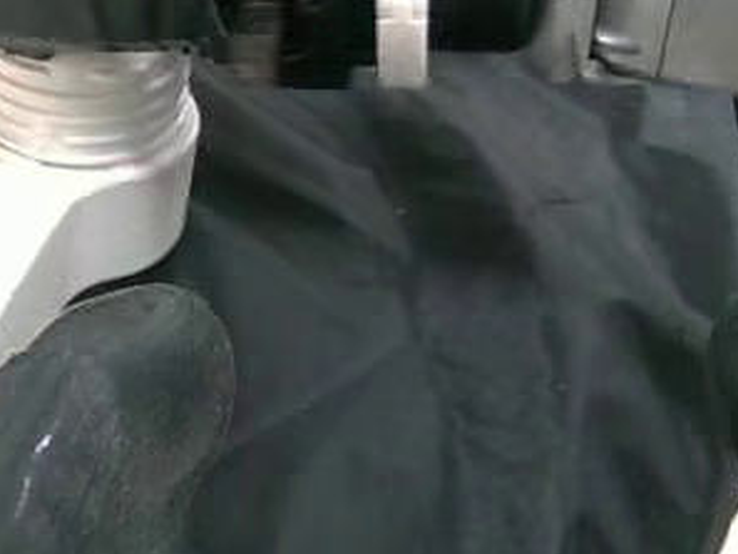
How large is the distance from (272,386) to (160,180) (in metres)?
0.060

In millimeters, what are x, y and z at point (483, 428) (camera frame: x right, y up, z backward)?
(31, -40, -272)

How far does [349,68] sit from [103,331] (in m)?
0.148

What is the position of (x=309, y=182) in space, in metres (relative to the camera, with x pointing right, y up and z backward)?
(-0.018, 0.029, -0.316)

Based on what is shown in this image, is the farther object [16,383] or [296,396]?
[296,396]

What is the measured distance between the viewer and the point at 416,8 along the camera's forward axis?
201 mm

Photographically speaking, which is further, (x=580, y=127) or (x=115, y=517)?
(x=580, y=127)

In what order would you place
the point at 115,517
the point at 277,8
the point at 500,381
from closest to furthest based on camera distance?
the point at 115,517 < the point at 277,8 < the point at 500,381

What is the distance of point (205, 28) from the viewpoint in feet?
0.664

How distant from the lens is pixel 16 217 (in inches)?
8.80

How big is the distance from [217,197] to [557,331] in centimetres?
11.0

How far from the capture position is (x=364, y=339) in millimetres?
282

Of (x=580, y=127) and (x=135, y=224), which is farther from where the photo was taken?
(x=580, y=127)

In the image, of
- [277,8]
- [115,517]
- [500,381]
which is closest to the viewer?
[115,517]

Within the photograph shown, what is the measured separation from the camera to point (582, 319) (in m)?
0.307

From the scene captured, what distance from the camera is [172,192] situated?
256 mm

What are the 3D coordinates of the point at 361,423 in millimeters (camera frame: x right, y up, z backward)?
(-2, -38, -264)

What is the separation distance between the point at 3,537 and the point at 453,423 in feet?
0.706

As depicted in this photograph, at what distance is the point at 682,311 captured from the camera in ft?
1.054

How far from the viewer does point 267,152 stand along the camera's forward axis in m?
0.320

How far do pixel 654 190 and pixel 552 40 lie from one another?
156 mm

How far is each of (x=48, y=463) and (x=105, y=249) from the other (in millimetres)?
190

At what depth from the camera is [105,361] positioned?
0.080 meters
